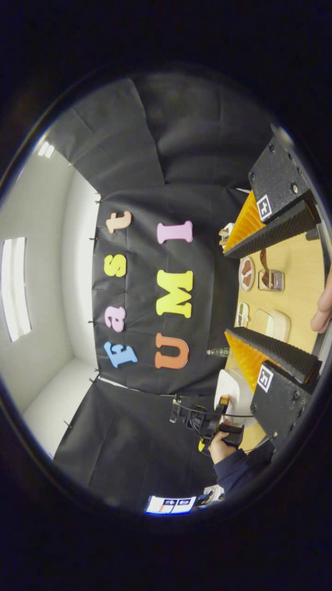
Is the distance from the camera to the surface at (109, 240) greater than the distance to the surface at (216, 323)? yes
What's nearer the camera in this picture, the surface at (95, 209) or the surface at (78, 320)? surface at (95, 209)
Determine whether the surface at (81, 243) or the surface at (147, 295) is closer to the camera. surface at (147, 295)
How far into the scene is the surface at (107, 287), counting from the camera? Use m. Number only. 1.3
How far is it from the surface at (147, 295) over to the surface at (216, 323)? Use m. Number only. 0.7
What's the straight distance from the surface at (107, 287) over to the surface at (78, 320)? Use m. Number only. 1.3
